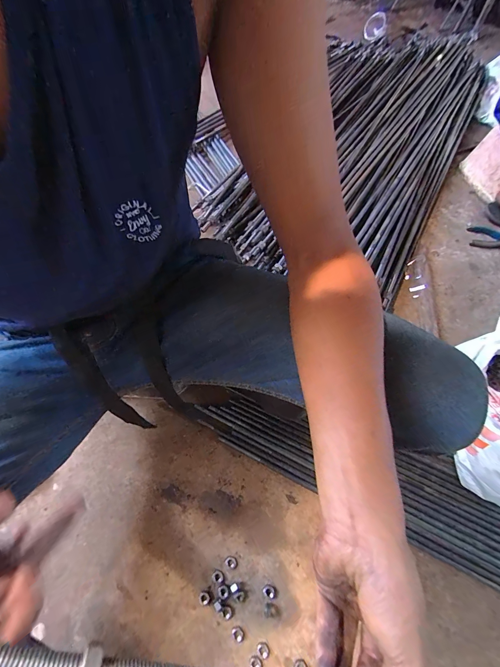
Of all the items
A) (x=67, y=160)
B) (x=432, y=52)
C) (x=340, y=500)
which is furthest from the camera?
(x=432, y=52)

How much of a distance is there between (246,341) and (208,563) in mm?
466

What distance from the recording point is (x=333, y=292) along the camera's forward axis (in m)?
0.26

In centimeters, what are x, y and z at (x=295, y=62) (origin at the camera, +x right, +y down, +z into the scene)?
(3.4, -20.0, 21.4)

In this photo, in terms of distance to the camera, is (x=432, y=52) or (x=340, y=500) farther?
(x=432, y=52)

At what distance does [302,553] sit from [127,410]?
442 mm

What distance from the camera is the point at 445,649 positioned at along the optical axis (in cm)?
52.7

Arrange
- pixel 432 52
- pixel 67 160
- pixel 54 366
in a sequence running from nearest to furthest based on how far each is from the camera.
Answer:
pixel 67 160 < pixel 54 366 < pixel 432 52

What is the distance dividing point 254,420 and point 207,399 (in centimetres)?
11.9

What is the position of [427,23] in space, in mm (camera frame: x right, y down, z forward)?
(911, -1591, 1488)

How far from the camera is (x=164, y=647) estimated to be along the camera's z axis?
0.50 metres

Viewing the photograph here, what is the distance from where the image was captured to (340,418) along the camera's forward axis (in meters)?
0.23

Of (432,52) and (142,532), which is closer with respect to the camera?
(142,532)

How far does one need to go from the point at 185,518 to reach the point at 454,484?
1.841ft

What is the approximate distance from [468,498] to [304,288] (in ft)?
2.07

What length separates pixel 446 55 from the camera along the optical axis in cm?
111.0

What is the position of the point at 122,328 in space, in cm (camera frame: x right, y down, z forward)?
(-16.6, -0.6, 37.7)

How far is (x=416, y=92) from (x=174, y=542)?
1.56 m

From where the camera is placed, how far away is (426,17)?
4.916ft

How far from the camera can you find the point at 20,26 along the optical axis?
0.13 meters

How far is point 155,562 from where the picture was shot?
0.55 metres

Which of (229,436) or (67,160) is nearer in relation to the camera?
(67,160)

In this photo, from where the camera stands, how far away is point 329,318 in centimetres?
25.6
